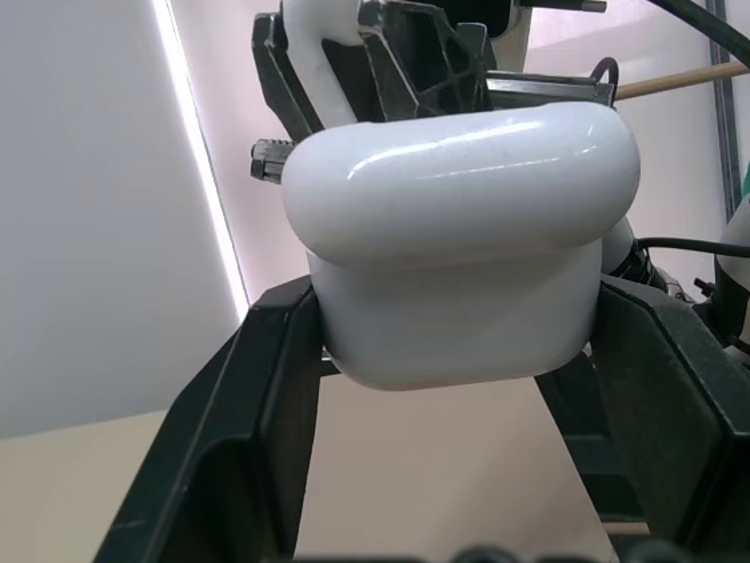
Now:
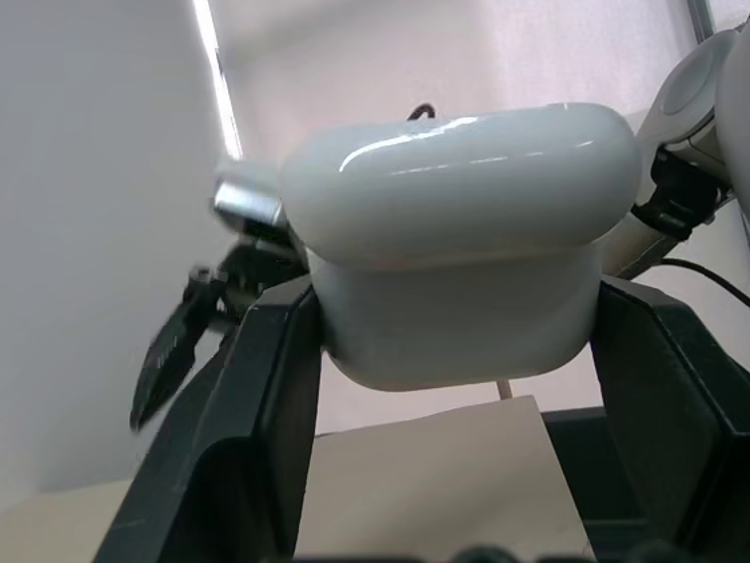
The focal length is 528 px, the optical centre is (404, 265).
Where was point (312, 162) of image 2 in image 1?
moved
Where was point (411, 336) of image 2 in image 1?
moved
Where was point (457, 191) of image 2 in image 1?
moved
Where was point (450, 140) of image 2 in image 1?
moved
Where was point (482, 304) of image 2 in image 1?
moved
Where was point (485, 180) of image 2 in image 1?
moved
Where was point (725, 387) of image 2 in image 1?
on the gripper
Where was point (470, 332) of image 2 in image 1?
moved
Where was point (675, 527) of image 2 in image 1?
on the gripper
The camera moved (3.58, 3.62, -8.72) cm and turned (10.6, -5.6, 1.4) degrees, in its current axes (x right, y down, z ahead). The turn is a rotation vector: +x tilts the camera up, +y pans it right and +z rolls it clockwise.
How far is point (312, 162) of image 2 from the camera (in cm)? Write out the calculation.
In image 1: it moved, so can't triangulate
Depth ~ 7.3 cm
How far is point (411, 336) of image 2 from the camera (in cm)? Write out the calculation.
In image 1: it moved, so can't triangulate
Depth ~ 9.1 cm
